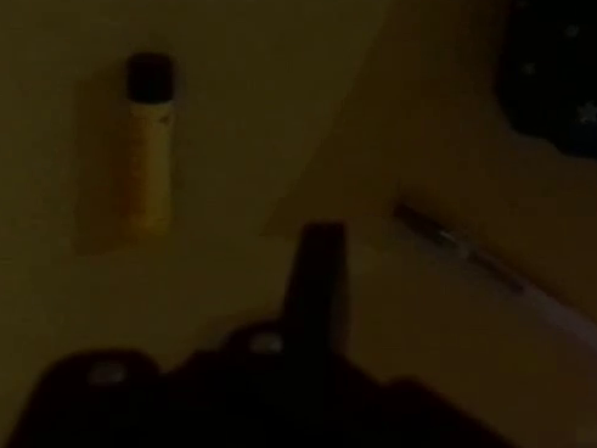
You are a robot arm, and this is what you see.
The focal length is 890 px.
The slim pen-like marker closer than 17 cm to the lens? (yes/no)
No.

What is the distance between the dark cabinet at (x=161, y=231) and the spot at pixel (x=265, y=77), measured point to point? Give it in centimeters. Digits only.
Not in this picture.

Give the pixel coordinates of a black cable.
Not in view.

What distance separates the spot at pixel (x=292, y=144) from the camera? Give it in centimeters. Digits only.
35.5

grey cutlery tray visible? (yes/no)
No.

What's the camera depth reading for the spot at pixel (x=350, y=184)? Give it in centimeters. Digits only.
36.3

